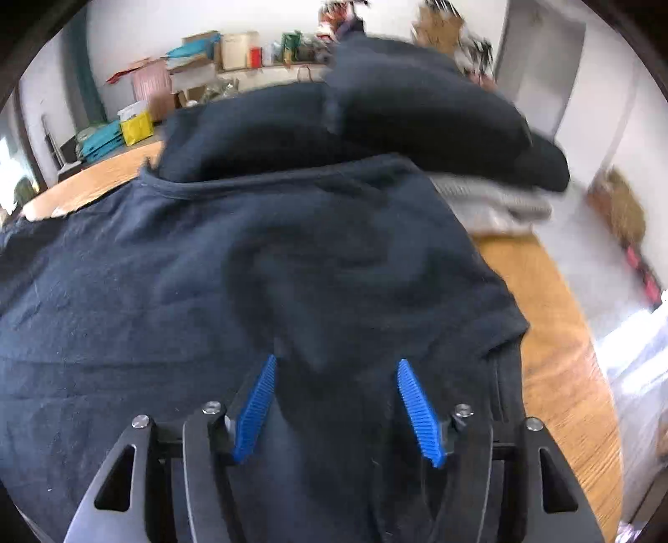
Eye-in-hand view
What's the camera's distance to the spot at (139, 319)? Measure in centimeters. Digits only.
12.2

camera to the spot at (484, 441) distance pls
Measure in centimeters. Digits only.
5.4

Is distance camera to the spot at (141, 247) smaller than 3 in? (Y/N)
N

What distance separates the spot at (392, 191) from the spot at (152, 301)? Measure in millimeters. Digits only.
155

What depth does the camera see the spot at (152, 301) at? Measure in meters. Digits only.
0.126

